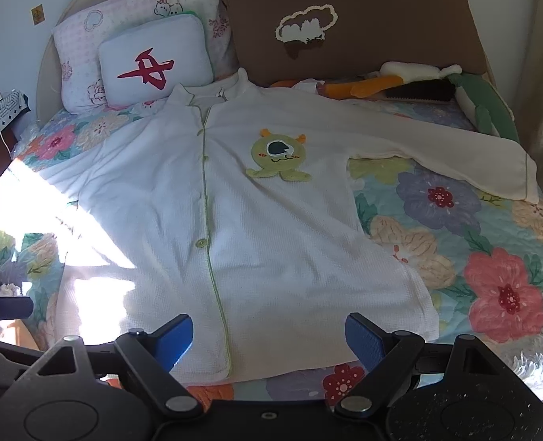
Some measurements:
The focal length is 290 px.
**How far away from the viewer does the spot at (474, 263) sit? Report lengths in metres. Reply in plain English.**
About 0.331 m.

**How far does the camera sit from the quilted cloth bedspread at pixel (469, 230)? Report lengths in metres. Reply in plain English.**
I'd estimate 0.375 m.

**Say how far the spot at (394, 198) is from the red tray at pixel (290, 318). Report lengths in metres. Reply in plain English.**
No red tray in view, so I can't say.

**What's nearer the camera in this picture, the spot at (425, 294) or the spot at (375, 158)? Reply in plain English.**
The spot at (425, 294).

